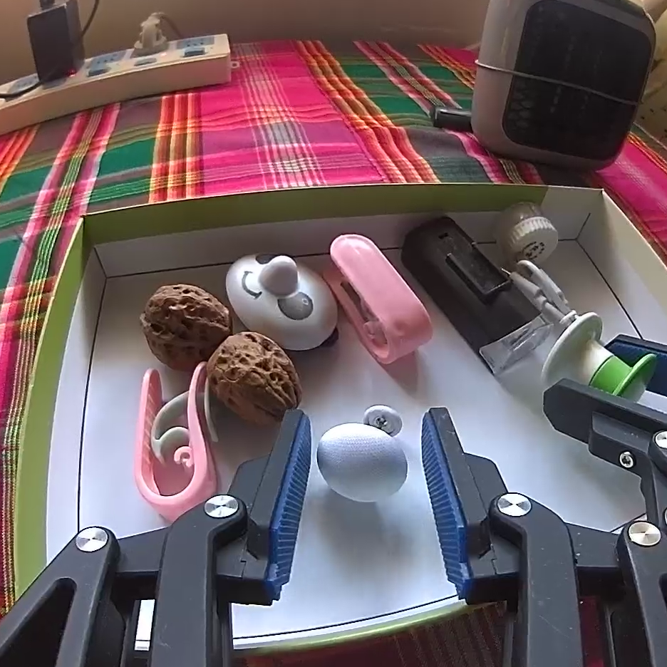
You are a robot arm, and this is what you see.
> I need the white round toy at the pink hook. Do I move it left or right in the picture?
left
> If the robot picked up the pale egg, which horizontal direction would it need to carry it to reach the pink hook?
left
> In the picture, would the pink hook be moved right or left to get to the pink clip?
right
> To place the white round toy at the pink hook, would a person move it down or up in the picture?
down
